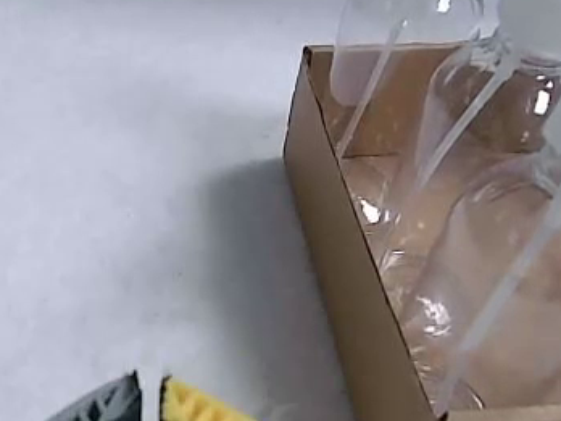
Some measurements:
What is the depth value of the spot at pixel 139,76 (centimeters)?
33.4 cm
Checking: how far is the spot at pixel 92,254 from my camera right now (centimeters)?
25.7 cm
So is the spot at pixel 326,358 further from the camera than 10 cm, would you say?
yes
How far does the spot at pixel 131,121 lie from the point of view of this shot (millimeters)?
311 mm
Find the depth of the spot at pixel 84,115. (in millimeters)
310 mm
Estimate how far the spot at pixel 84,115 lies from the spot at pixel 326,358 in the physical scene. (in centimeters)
15.1 cm
